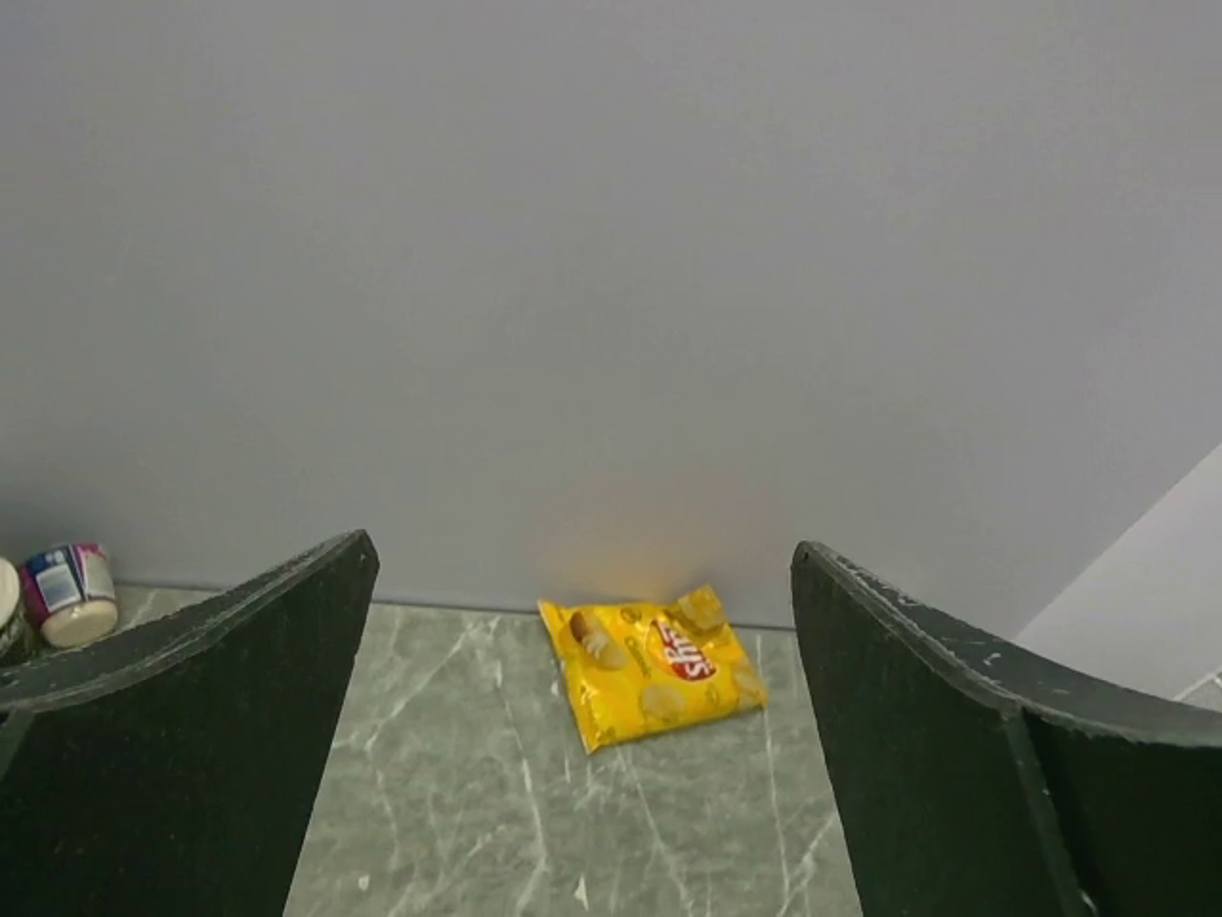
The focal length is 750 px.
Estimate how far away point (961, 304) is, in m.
0.654
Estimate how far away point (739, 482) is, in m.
0.767
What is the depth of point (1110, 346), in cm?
71.3
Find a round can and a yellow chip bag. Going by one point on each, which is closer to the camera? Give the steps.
Round can: pixel (65, 581), depth ~ 61.6 cm
Yellow chip bag: pixel (646, 667), depth ~ 79.3 cm
Depths: 61.6 < 79.3
Closer to the camera: round can
